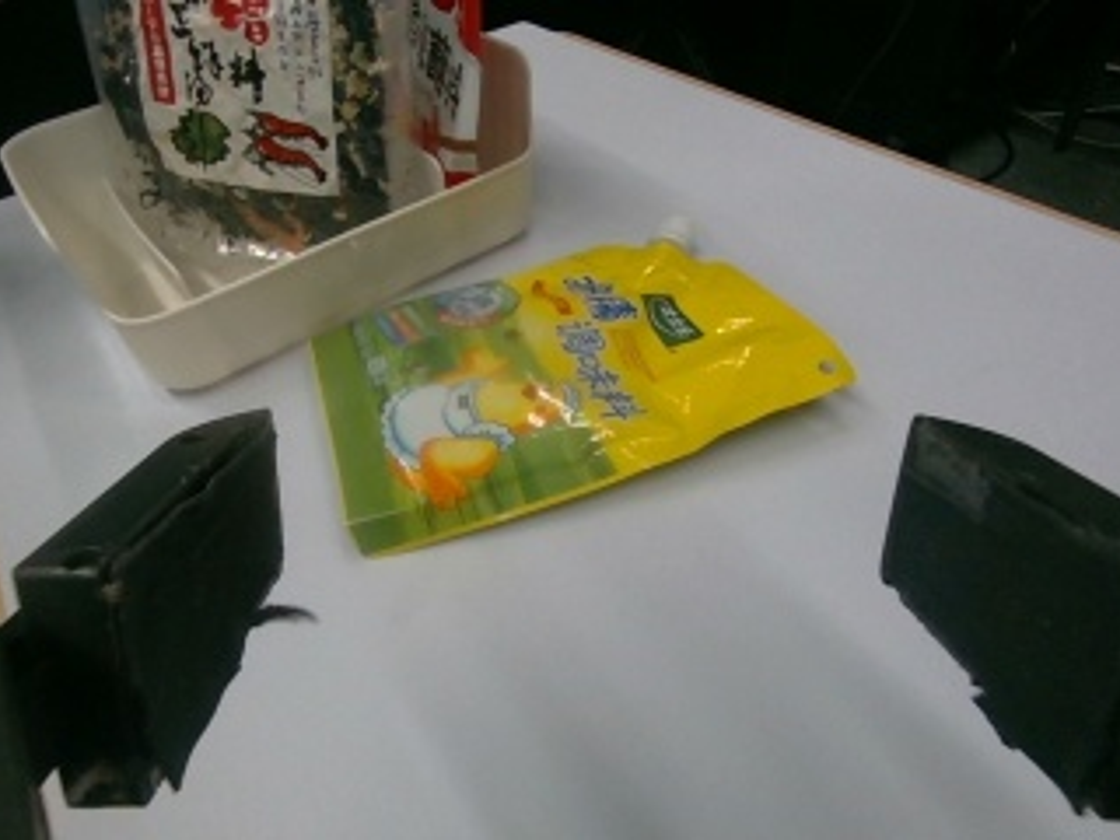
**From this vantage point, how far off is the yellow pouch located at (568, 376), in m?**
0.309 m

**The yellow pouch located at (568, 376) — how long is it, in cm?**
20.0 cm

